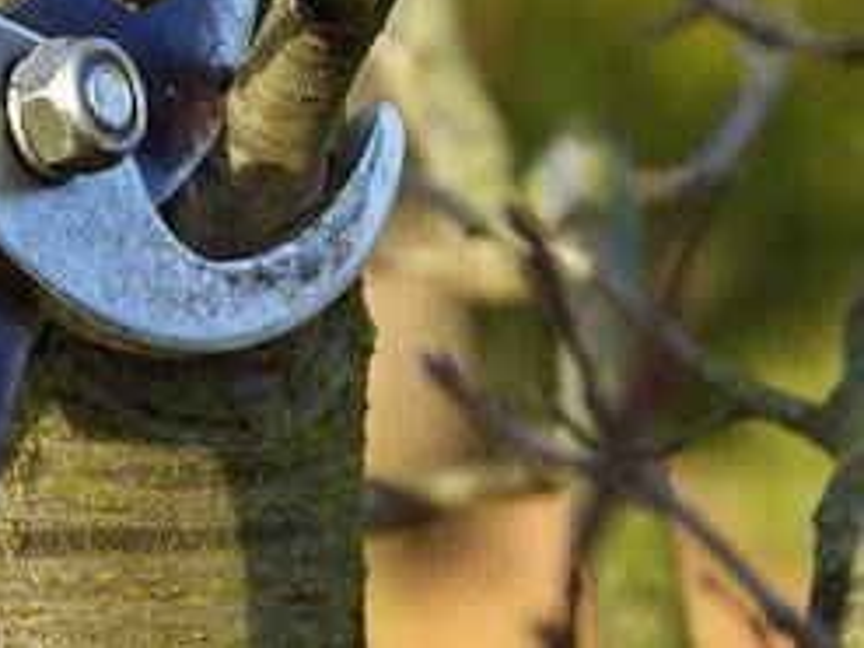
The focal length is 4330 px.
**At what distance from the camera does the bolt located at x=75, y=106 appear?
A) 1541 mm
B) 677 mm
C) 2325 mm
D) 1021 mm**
B)

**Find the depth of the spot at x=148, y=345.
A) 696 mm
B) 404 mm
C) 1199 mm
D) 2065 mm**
A)

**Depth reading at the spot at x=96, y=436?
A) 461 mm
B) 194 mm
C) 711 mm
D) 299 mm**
C)

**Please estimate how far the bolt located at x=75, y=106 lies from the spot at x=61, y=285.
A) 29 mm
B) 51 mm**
A)

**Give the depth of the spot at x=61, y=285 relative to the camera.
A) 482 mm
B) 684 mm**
B)

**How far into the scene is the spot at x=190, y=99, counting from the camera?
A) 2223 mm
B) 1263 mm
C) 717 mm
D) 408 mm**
C)

